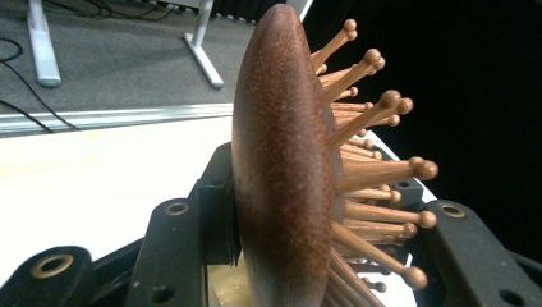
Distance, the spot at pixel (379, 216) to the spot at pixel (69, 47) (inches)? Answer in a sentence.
The distance of the spot at pixel (379, 216) from the spot at pixel (69, 47) is about 63 inches.
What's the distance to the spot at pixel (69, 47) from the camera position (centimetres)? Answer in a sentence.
The z-distance from the camera to the spot at pixel (69, 47) is 127 centimetres.
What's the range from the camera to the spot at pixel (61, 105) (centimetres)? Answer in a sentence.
In this image, the depth of the spot at pixel (61, 105) is roughly 105 centimetres.
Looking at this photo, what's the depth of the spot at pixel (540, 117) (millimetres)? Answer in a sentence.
The z-distance from the camera to the spot at pixel (540, 117) is 804 millimetres.
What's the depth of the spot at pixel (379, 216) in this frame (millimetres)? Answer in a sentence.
The camera is separated from the spot at pixel (379, 216) by 75 millimetres.
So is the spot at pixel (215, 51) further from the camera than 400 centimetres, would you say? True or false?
False
